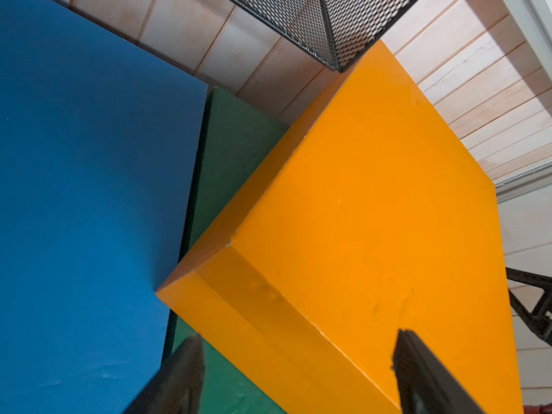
how much left or right till im lined up with the orange box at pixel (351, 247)
a: left 1.2in
b: right 1.2in

b: right 1.2in

How far back from the lens is the orange box?
a: 7.2in
b: 3.4in

a: 7.2in

